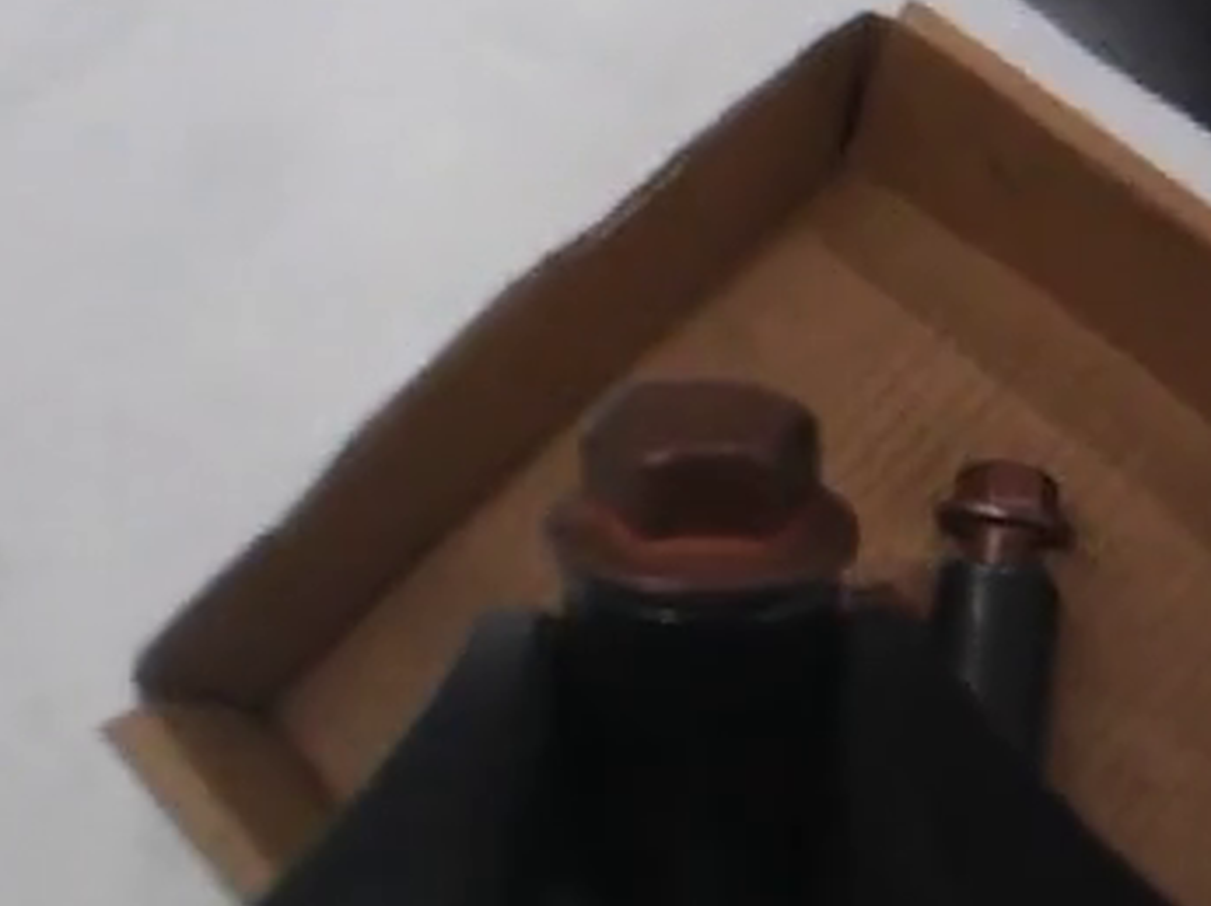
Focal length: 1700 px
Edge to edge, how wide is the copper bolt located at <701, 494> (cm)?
1.5 cm
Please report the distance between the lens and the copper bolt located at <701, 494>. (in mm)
104 mm
